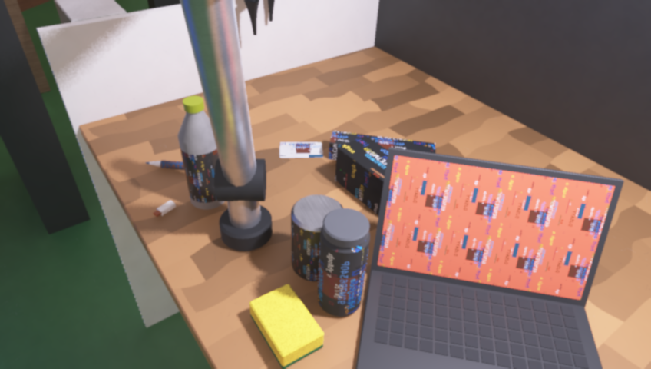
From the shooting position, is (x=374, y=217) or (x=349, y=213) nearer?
(x=349, y=213)

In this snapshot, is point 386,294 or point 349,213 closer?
point 349,213

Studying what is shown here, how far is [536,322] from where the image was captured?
611 millimetres

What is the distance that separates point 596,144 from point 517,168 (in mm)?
432

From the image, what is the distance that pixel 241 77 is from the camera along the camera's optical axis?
48.7cm

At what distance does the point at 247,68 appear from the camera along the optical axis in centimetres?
113.6

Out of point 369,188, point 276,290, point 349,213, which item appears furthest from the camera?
point 369,188

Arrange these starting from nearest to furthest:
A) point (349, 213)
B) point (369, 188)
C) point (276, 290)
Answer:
point (349, 213) < point (276, 290) < point (369, 188)

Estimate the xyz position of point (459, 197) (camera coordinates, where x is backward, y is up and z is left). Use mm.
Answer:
(-621, -18, -182)

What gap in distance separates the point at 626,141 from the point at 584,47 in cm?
19.4

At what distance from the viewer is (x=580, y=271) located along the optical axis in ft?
2.039

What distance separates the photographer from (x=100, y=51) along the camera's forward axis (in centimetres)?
91.1

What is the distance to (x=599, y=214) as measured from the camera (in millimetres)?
597

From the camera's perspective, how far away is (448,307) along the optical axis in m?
0.625

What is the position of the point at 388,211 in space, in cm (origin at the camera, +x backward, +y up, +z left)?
(-64.2, -3.7, -8.9)

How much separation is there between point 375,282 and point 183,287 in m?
0.273

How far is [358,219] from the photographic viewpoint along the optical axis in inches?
21.72

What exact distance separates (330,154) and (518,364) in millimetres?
491

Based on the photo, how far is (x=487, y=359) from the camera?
0.566 m

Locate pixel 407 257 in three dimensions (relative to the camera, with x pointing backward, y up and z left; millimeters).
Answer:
(-657, -104, -118)

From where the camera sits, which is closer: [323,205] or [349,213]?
[349,213]

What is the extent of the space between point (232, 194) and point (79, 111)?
1.698 ft

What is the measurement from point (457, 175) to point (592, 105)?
0.466m
